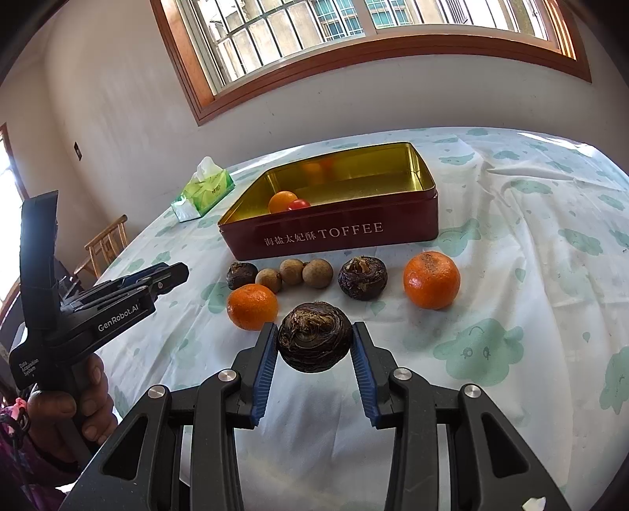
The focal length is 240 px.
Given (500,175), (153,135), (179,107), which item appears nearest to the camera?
(500,175)

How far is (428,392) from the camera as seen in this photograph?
65 millimetres

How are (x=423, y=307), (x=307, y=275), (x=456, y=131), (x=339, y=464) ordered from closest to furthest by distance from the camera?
1. (x=339, y=464)
2. (x=423, y=307)
3. (x=307, y=275)
4. (x=456, y=131)

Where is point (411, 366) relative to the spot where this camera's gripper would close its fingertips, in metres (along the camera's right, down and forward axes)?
(0.059, 0.024, 0.001)

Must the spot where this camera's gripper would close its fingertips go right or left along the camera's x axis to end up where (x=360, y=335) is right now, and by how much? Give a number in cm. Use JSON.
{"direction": "right", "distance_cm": 2.0}

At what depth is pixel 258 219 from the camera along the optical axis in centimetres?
23.7

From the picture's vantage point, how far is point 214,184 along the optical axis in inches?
19.06

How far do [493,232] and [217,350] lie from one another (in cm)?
27.3

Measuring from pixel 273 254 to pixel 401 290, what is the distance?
146 mm

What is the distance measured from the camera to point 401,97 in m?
0.544

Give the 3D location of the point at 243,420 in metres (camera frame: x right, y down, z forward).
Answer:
(-0.022, 0.048, 0.063)

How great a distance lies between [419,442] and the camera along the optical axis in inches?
1.81

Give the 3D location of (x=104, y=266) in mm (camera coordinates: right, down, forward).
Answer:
(-1260, -9, 1063)

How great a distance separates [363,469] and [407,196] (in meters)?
0.197

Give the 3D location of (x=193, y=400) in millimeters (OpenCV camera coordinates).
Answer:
(-41, 46, 67)

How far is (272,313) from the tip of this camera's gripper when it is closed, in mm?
61

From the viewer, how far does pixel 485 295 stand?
14.3 centimetres

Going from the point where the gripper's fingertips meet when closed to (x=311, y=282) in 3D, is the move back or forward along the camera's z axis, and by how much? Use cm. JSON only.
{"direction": "forward", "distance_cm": 6.9}

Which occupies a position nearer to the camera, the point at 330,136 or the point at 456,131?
the point at 456,131

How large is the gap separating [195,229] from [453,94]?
0.754 m

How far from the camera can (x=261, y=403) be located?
75mm

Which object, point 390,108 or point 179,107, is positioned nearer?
point 390,108

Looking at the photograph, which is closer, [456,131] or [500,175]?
[500,175]

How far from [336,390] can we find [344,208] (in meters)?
0.148

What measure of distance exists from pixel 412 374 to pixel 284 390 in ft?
0.322

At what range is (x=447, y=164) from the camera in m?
0.319

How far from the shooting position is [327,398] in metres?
0.132
